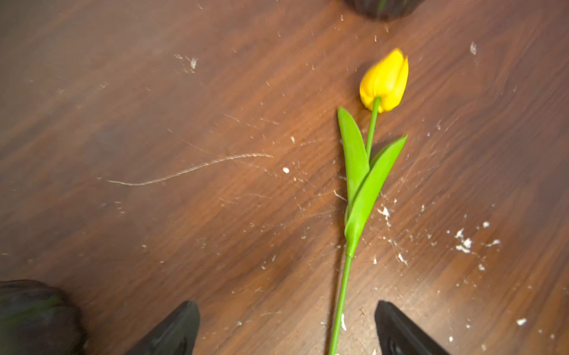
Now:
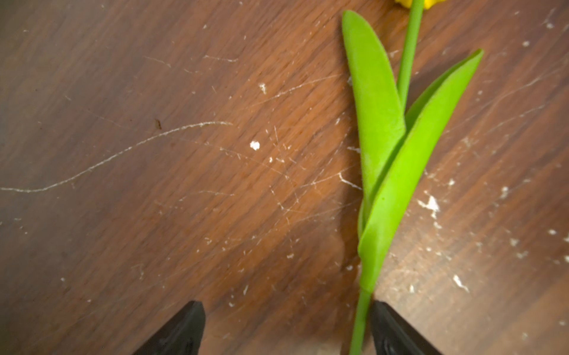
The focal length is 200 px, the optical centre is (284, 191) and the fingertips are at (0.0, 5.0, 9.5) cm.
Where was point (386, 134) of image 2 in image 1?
[360, 170]
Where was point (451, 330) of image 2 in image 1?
[397, 287]
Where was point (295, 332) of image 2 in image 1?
[304, 287]
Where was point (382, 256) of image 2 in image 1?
[358, 236]
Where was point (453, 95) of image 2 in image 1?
[392, 155]
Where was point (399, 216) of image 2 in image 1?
[367, 216]
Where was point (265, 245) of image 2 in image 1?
[288, 230]
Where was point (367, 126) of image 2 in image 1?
[350, 165]
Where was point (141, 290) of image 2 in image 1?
[202, 256]
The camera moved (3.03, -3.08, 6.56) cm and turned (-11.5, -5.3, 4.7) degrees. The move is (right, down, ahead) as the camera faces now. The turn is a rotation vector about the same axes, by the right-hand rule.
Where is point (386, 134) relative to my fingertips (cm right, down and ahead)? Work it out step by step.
In image 1: (360, 170)
Lens distortion: small
Without the rotation = (360, 170) rotated by (11.5, 5.3, -4.7) degrees = (382, 118)
Disparity in y = 118 − 134 = -16 px
Pixels from centre = 118 − 191 = -73 px
Depth = (focal length × move down − pixels from centre × move ahead) / disparity = (200 × (-3.08) − (-73) × 6.56) / (-16) = (-616 − (-478.88)) / (-16) = -137.12 / (-16) = 8.6 cm
Right of the camera = (x − centre x) × depth / focal length = (386 − 284) × 8.6 / 200 = 4.4 cm
Down from the camera = (y − centre y) × depth / focal length = (134 − 191) × 8.6 / 200 = -2.5 cm
From the fingertips = (right, down, depth) − fingertips = (4.4, -2.5, 8.6) − (0.0, 5.0, 9.5) = (4.4, -7.5, -0.9) cm
Between the fingers? no
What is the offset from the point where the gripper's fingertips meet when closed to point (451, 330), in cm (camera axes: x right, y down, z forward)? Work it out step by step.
In image 1: (397, 287)
Lens distortion: small
Without the rotation = (397, 287) rotated by (11.5, 5.3, -4.7) degrees = (420, 236)
Disparity in y = 236 − 330 = -94 px
Pixels from centre = 236 − 191 = 45 px
Depth = (focal length × move down − pixels from centre × move ahead) / disparity = (200 × (-3.08) − 45 × 6.56) / (-94) = (-616 − 295.2) / (-94) = -911.2 / (-94) = 9.7 cm
Right of the camera ≈ 8.1 cm
Down from the camera ≈ 6.3 cm
From the fingertips = (right, down, depth) − fingertips = (8.1, 6.3, 9.7) − (0.0, 5.0, 9.5) = (8.1, 1.3, 0.2) cm
Between the fingers? no
